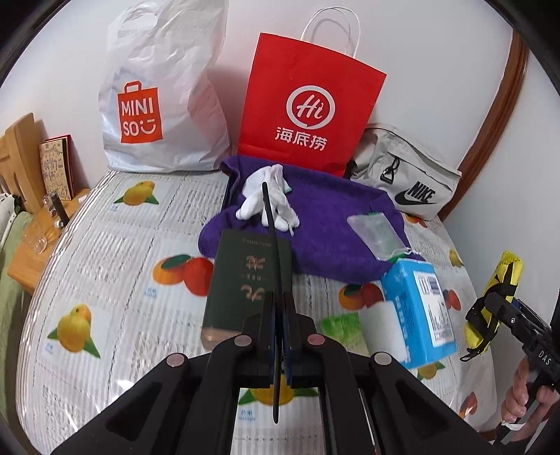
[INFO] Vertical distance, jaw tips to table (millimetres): 117
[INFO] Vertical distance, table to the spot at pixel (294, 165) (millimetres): 32
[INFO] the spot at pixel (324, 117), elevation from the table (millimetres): 147
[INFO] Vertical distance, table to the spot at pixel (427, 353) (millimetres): 56
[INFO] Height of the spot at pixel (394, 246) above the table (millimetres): 25
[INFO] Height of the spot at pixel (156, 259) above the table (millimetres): 0
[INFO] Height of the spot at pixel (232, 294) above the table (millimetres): 61
